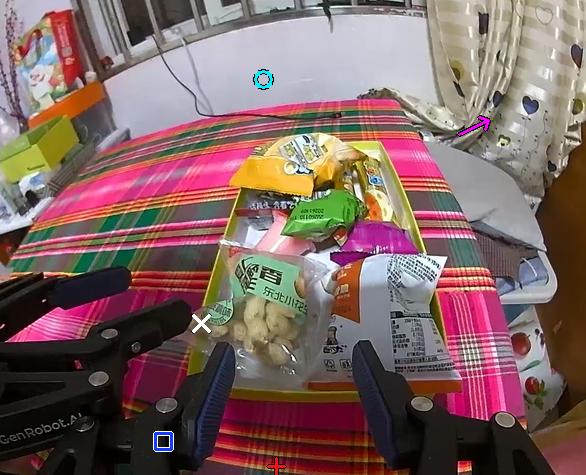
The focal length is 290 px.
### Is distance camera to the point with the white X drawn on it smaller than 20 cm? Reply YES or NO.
YES

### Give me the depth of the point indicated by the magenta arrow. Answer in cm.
Around 58.8 cm

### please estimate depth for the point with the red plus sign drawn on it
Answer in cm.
Around 13.3 cm

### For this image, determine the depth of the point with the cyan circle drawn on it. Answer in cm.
Around 74.0 cm

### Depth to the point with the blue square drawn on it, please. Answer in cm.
Around 5.5 cm

